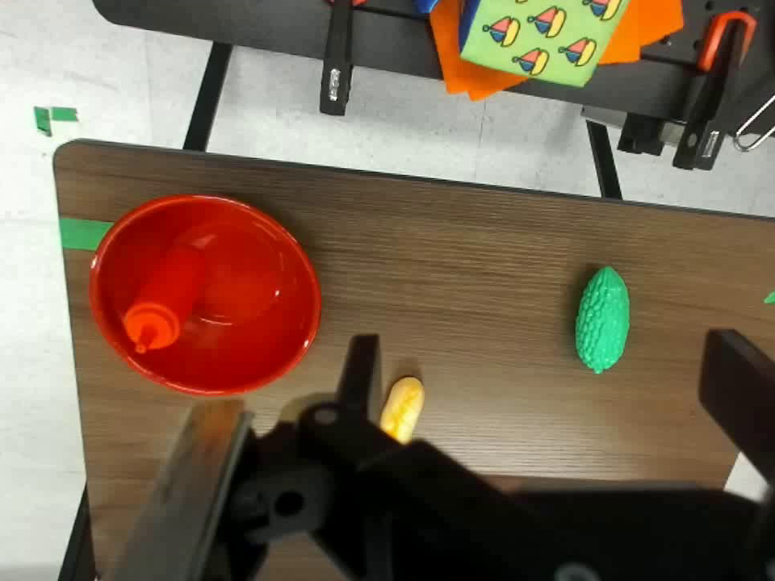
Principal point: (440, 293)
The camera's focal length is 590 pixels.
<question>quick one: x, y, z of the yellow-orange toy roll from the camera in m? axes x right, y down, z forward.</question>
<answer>-0.034, 0.098, 0.522</answer>
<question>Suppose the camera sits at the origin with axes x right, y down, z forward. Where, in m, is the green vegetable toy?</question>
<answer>0.138, 0.023, 0.503</answer>
